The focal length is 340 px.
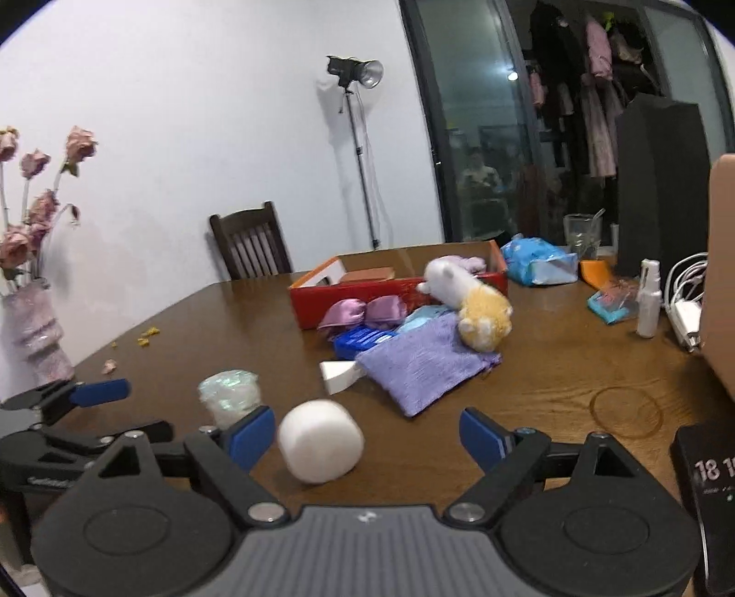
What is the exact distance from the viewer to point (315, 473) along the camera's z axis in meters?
0.236

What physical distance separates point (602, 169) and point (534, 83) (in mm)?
962

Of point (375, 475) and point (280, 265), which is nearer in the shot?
point (375, 475)

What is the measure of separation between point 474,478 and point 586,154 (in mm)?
3457

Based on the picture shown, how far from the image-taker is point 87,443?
5.13 inches

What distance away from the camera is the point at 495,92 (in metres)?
1.597

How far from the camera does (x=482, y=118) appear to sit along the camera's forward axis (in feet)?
5.603

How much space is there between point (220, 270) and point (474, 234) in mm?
1597

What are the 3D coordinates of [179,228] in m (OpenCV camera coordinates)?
(-0.615, -0.337, 0.951)

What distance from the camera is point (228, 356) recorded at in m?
0.504

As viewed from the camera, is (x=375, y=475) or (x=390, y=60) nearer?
(x=375, y=475)

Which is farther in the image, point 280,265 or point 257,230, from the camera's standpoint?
point 280,265

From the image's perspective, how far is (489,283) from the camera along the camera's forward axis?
429 mm

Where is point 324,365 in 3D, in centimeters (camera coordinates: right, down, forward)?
(-4.9, 3.7, 37.8)

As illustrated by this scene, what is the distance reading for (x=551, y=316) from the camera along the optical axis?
0.434m

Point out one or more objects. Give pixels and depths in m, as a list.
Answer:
- white foam cylinder [320,440]: 0.229 m

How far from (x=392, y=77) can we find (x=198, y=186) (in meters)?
1.403

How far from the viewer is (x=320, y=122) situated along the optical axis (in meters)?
1.787
